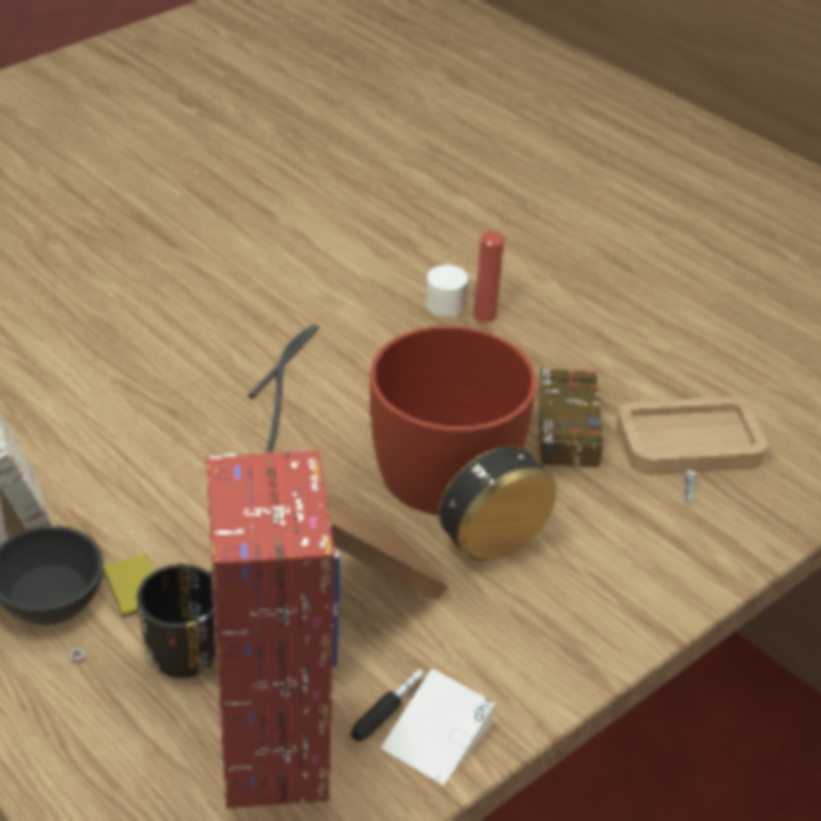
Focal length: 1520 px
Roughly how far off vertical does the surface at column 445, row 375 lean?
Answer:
5°.
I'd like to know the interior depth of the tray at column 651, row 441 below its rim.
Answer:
0.008m.
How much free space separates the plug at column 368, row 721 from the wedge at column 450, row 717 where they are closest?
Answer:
0.006m.
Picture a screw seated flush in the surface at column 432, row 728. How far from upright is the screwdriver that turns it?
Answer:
20°.
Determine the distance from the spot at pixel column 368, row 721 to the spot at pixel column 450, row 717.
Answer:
0.054m.
